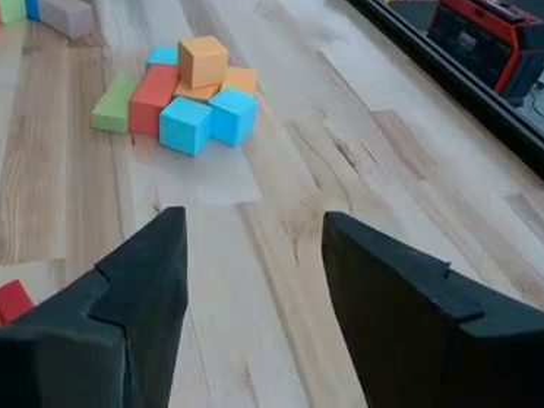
Moving straight along its axis, the tool tip reaches the level of the blue block at (233, 106) after 25 centimeters.
Counting only the direction the gripper points, the teal-blue block at (184, 116) is ahead of the jaw tips by 24 centimeters.
In the gripper's forward direction, the gap from the tips to the red block at (152, 95) measures 26 centimeters.
The red block at (152, 95) is positioned to the gripper's left.
Compared with the jaws, the teal-blue block at (184, 116) is off to the left.
